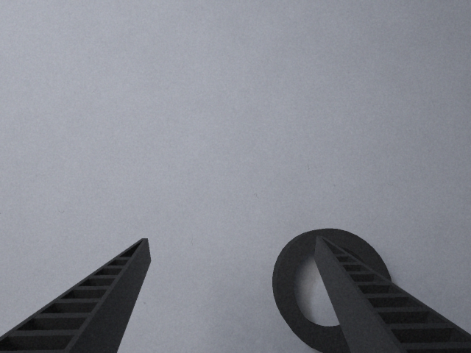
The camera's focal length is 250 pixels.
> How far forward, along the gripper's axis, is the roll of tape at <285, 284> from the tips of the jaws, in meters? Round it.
Roughly 0.06 m.
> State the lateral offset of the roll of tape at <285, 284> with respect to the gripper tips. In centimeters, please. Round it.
Right 5 cm.
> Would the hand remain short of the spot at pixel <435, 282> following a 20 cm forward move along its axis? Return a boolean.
False
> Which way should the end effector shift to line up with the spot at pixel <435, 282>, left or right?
Right.
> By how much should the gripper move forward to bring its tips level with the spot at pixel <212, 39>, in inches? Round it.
Roughly 10 in.
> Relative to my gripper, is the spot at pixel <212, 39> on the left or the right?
Left.
